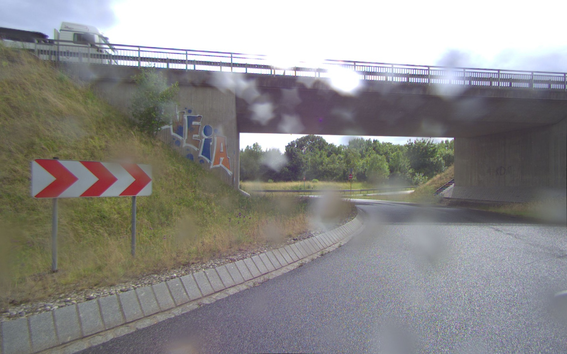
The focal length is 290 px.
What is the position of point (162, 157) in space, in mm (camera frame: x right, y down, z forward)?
(-4530, -784, 10726)

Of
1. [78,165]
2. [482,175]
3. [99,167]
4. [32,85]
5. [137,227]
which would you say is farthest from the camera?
[482,175]

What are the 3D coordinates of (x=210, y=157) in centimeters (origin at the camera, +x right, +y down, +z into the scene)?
(-376, -105, 1446)

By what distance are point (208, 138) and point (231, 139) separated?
1110 mm

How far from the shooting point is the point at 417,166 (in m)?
72.6

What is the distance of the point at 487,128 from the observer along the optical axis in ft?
75.2

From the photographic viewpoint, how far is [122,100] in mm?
13745

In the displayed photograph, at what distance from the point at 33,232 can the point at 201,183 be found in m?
5.06

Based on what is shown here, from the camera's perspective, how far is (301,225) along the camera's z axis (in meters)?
7.32

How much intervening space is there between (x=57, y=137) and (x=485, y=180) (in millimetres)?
28692

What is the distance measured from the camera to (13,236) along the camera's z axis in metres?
5.27

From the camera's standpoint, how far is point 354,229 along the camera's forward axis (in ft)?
27.7

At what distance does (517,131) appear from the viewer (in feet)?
71.8

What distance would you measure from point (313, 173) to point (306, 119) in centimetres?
5150

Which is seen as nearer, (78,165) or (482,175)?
(78,165)

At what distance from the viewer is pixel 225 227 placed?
7905mm

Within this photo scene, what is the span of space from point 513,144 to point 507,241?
1942 centimetres

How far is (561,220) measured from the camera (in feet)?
38.9

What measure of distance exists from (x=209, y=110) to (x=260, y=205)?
583 cm

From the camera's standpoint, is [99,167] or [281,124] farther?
[281,124]

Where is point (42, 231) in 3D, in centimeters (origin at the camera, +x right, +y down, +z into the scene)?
(-476, 98, 569)

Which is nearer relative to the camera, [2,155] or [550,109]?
[2,155]

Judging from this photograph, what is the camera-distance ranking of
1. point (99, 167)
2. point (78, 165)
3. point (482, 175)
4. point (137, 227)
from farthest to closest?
point (482, 175) > point (137, 227) > point (99, 167) > point (78, 165)
